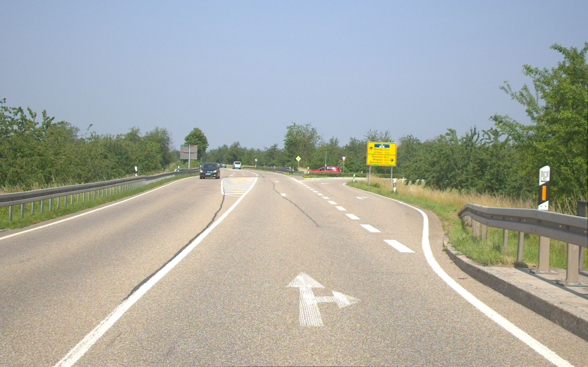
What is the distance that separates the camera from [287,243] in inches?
755

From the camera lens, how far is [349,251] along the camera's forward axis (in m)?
17.8

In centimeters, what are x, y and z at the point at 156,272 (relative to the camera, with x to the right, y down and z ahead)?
(-177, 120, 1369)

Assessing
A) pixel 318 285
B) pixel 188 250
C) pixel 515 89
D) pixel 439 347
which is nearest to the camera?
pixel 439 347

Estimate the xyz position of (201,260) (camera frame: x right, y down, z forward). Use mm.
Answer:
(-1328, 1184, 15441)

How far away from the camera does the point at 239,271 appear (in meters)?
14.1

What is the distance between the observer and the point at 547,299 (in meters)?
10.6

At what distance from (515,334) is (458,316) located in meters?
1.03

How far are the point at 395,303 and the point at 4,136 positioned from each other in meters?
49.7

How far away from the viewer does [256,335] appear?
9.08 metres

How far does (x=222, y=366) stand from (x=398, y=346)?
67.2 inches

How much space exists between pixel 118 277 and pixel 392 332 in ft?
16.3

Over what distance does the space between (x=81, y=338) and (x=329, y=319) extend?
8.09 feet

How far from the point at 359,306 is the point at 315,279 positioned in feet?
8.46

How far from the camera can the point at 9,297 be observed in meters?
11.2

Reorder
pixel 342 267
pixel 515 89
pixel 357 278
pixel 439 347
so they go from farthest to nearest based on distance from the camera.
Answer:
pixel 515 89
pixel 342 267
pixel 357 278
pixel 439 347

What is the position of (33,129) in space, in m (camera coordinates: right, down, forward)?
(-14.35, -2.77, 58.27)

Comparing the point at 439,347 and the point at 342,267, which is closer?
the point at 439,347

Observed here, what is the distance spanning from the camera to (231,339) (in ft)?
29.0

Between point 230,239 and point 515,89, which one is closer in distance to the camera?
point 230,239

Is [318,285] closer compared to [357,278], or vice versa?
[318,285]

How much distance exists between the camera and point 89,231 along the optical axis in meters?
21.7

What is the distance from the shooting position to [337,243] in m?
19.3
